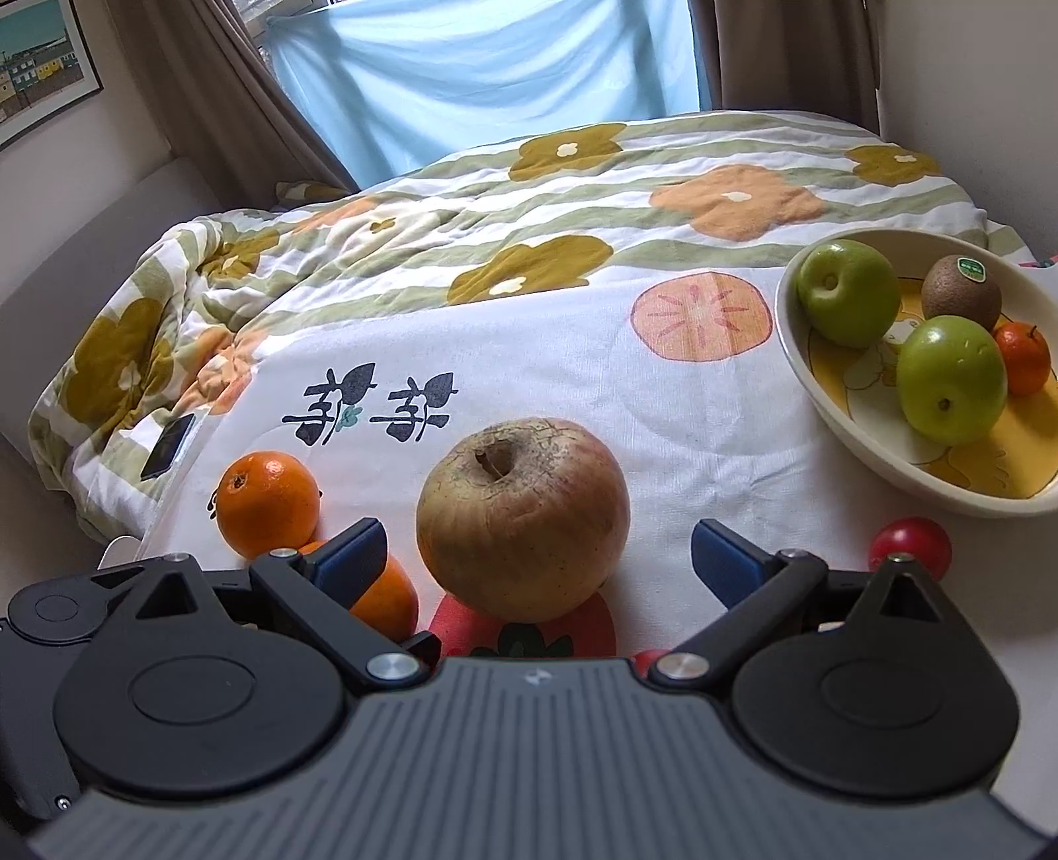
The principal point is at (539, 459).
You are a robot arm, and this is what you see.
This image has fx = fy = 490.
What are the coordinates, in millimeters, of the large brownish apple in a camera-centered frame with axes x right, y down, z forward?
=> (-4, 30, 143)
Relative to the camera, what is the 3D location of the tangerine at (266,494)? Give three values in millimeters along the axes x right, y down, z forward.
=> (-127, 40, 205)
